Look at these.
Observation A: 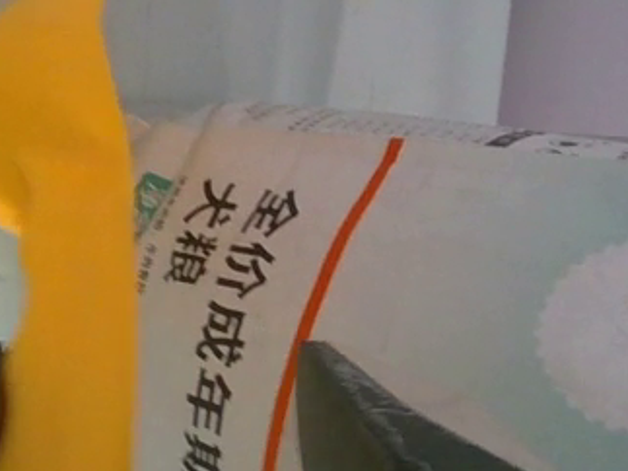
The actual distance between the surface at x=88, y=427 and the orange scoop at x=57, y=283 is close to 1 inch.
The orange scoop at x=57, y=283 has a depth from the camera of 6 inches.
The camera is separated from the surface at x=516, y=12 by 32 inches.
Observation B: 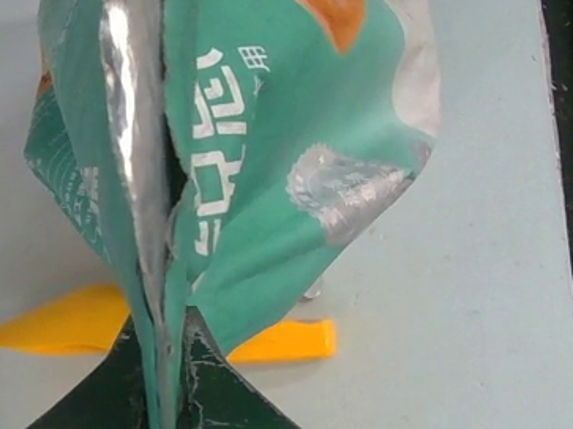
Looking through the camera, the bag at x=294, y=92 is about 7 inches away.
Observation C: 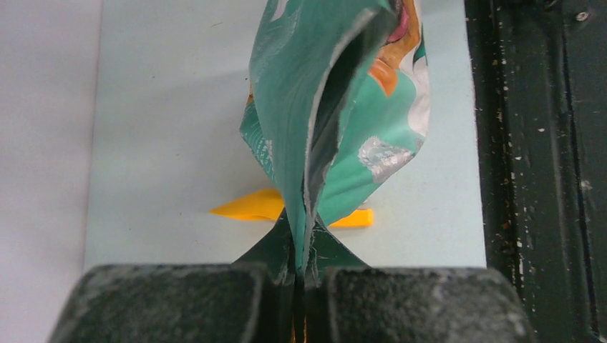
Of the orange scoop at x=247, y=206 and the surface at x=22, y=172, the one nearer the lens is the orange scoop at x=247, y=206.
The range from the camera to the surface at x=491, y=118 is 15 inches.
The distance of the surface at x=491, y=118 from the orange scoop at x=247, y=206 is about 13 inches.
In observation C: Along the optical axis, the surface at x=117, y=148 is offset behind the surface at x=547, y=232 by 11 inches.
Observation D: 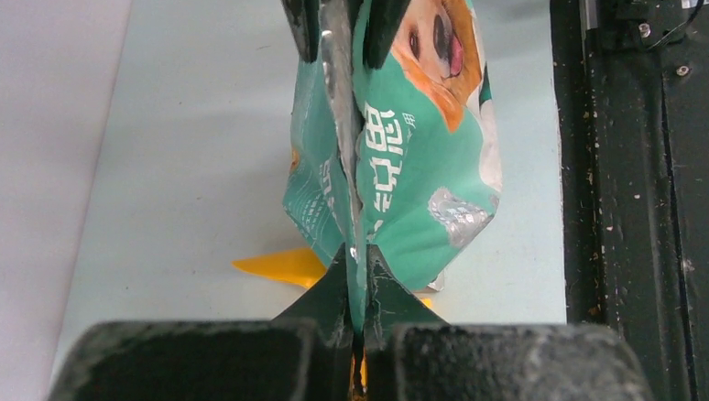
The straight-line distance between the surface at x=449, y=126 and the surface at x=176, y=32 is 25 inches.
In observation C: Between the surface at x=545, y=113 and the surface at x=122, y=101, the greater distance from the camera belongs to the surface at x=122, y=101.
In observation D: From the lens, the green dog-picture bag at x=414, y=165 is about 7 inches away.
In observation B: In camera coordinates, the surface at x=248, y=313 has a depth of 7 inches.
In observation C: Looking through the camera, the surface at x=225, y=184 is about 20 inches away.
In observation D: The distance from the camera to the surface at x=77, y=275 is 25 inches.
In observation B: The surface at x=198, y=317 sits 5 inches from the camera.
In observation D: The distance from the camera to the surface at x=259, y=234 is 20 inches.
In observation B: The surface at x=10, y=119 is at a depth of 19 inches.
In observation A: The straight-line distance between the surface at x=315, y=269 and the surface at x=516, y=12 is 26 inches.
